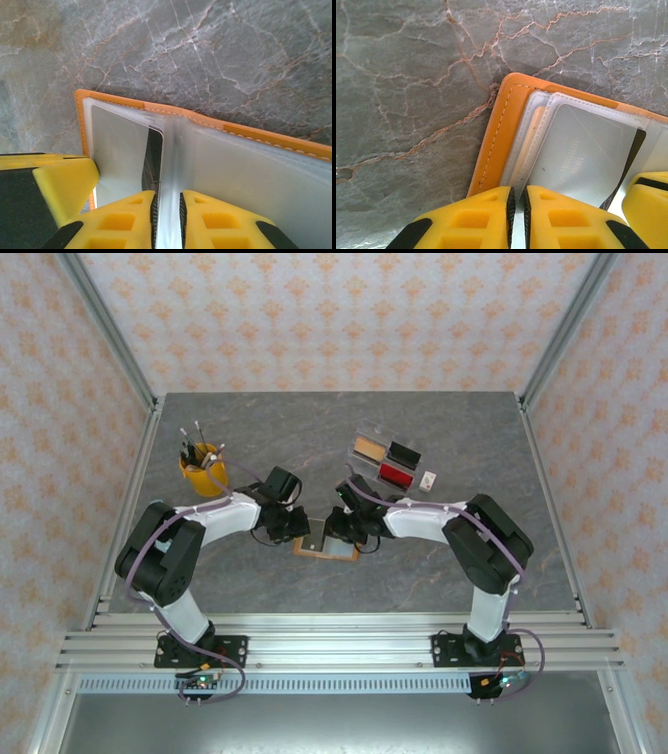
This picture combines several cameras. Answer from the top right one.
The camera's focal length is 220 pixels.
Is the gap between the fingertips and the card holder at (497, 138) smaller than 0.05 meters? Yes
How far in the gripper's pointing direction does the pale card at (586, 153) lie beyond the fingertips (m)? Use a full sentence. Depth-wise, along the approach, the pale card at (586, 153) lies in front of the fingers by 0.02 meters.
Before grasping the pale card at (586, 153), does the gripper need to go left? No
